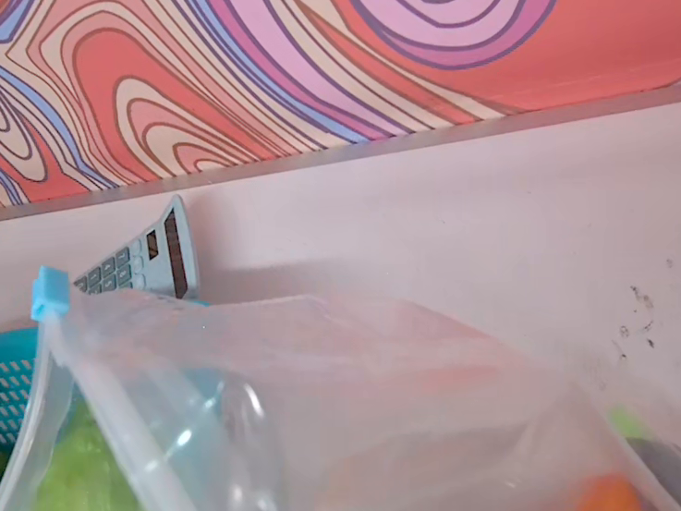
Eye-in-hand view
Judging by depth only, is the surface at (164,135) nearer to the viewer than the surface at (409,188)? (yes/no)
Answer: No
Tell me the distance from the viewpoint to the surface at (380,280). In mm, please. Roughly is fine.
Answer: Its depth is about 479 mm.
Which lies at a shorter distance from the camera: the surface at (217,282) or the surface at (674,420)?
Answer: Pretty sure it's the surface at (674,420).
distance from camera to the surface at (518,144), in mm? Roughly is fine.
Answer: The depth is 516 mm.
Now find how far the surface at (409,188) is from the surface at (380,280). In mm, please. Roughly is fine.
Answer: Around 88 mm.
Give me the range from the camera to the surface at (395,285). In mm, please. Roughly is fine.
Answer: I'd estimate 472 mm.
